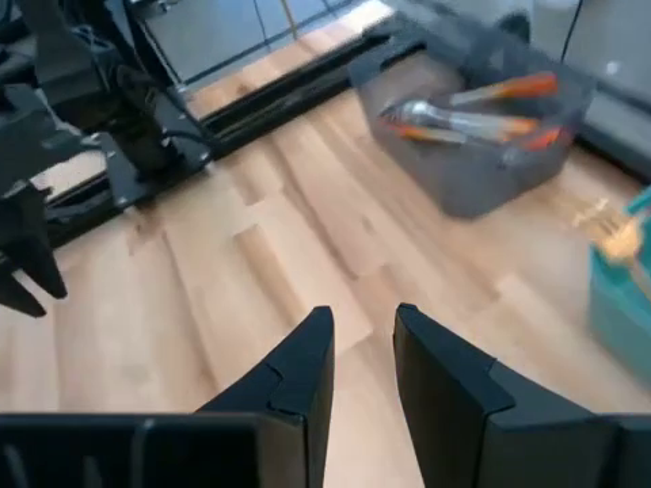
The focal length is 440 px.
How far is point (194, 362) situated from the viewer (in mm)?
376

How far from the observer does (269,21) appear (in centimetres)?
267.5

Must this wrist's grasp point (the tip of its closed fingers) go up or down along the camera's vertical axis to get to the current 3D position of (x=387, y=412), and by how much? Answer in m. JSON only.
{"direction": "down", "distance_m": 0.100}

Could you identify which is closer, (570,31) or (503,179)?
(503,179)

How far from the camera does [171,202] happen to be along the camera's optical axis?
0.517 metres

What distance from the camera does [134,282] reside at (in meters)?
0.453

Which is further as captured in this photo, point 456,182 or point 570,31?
point 570,31

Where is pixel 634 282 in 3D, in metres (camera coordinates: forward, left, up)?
(0.273, -0.194, -0.024)

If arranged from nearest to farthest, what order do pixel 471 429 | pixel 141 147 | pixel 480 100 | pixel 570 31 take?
pixel 471 429 → pixel 480 100 → pixel 141 147 → pixel 570 31

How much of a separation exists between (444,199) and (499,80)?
151 millimetres

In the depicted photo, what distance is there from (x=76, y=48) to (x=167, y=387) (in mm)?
312

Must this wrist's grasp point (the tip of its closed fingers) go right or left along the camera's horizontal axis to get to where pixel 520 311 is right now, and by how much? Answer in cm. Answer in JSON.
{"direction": "right", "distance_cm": 13.6}

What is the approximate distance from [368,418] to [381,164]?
0.849ft

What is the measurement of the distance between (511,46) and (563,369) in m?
0.295

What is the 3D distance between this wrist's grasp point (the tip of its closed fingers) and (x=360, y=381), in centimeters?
23.6

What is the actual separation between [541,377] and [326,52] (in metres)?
0.492

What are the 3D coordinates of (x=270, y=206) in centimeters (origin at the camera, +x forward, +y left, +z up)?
(47.0, 5.9, 4.0)

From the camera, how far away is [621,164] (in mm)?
375

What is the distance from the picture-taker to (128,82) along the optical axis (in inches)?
17.32

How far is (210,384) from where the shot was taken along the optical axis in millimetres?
359

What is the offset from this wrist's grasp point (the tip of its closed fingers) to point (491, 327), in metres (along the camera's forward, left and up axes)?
(0.218, -0.114, -0.044)

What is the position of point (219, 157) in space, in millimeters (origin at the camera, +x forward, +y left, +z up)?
(541, 131, 106)

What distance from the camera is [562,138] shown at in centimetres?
36.9

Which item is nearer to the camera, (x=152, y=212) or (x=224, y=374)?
(x=224, y=374)

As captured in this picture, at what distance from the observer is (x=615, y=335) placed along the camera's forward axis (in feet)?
0.911

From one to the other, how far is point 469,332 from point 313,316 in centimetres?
26.3

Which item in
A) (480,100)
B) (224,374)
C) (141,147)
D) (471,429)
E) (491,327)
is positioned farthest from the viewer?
(141,147)
